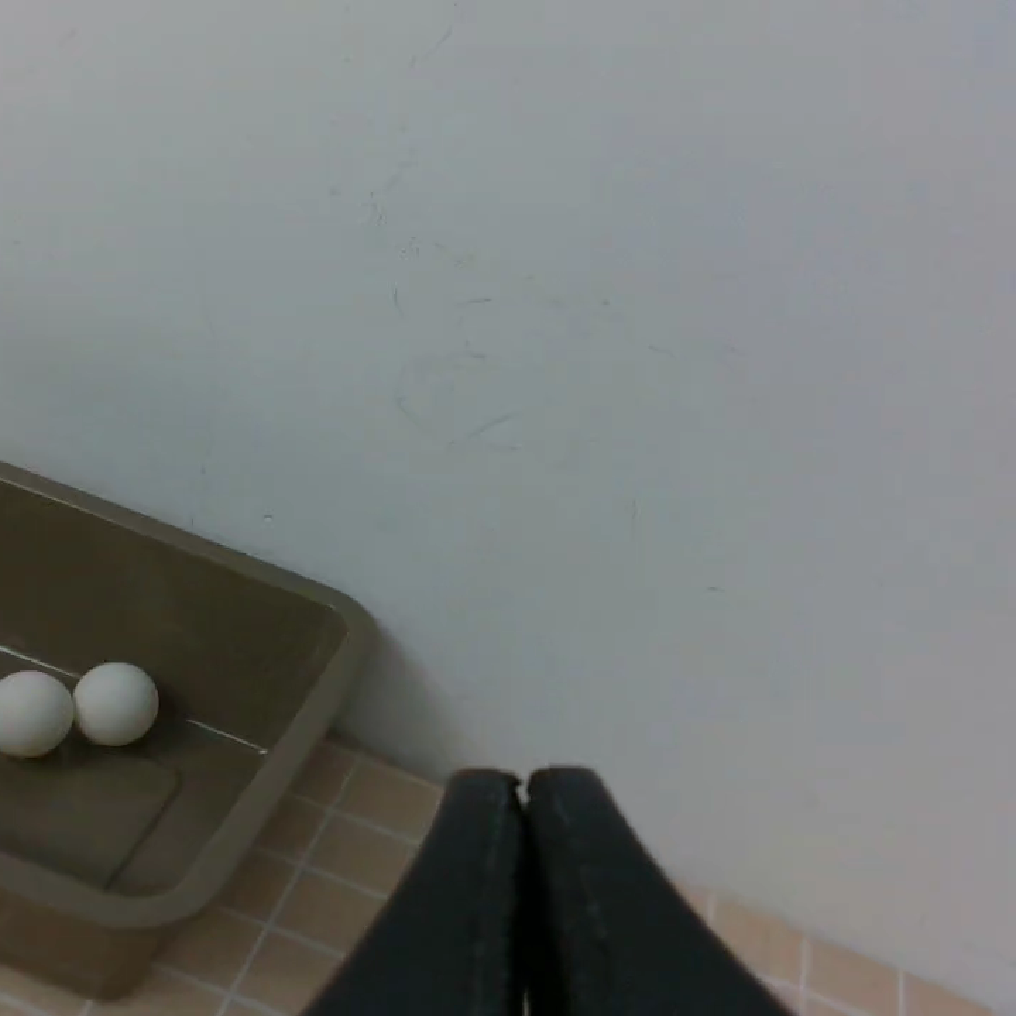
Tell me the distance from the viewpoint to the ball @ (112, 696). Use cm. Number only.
61.0
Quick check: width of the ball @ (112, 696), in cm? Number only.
3.9
